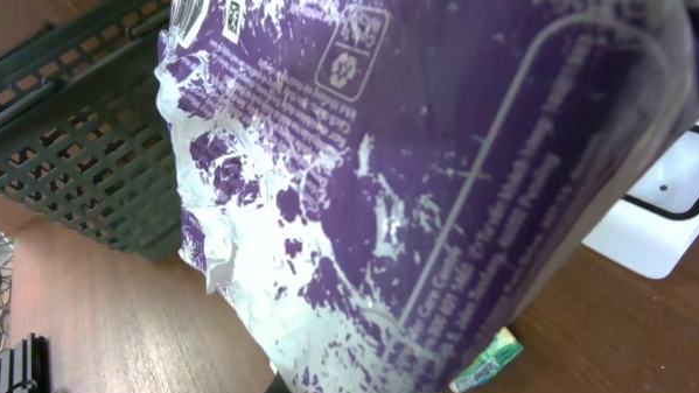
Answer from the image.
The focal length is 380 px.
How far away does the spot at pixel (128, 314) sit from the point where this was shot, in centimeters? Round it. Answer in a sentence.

The estimated depth of the spot at pixel (128, 314) from the camera is 53 centimeters.

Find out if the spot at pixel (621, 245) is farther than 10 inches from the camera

yes

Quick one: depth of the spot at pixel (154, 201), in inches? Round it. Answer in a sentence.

The distance from the camera to the spot at pixel (154, 201) is 21 inches.

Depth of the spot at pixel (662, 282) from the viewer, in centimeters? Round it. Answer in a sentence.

The estimated depth of the spot at pixel (662, 282) from the camera is 35 centimeters.

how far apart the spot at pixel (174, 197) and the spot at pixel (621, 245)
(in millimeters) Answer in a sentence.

The segment joining the spot at pixel (174, 197) and the spot at pixel (621, 245) has a length of 538 millimeters.

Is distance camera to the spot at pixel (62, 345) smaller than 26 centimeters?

no

